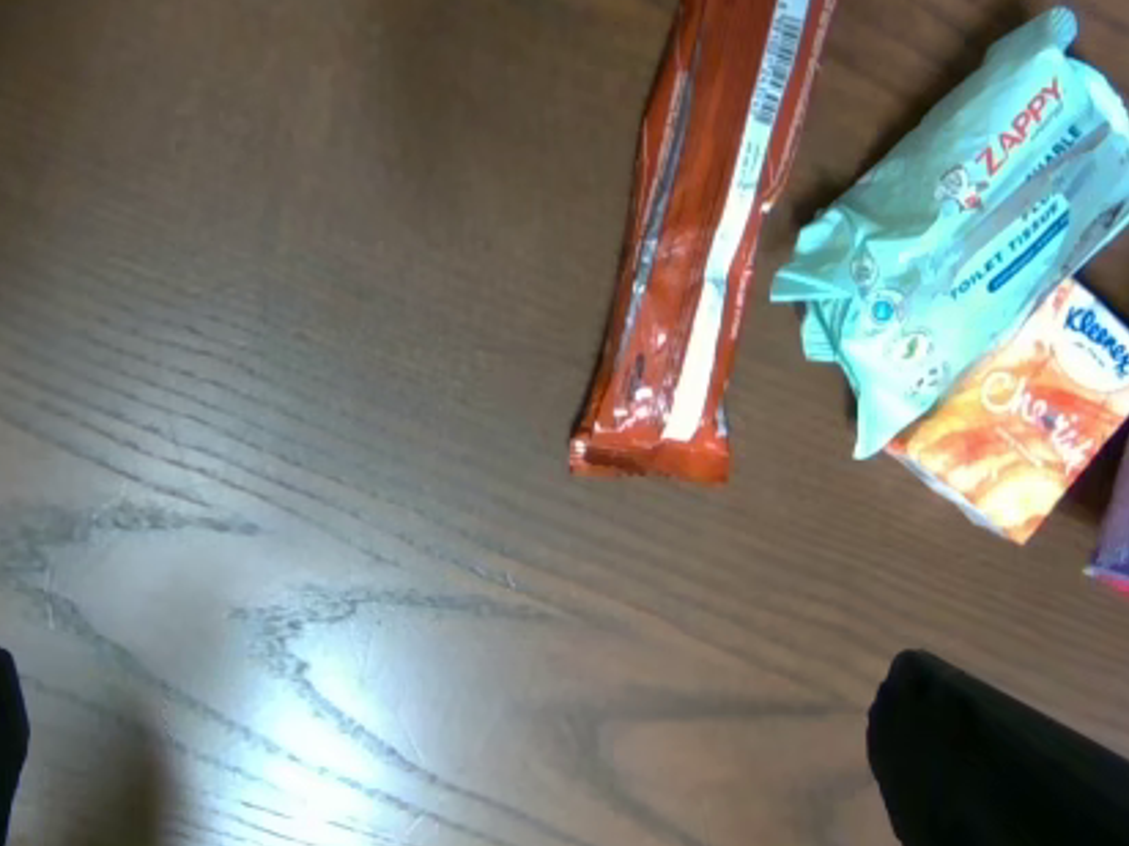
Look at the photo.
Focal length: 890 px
Does the teal pack stretch wider than 4 centimetres?
Yes
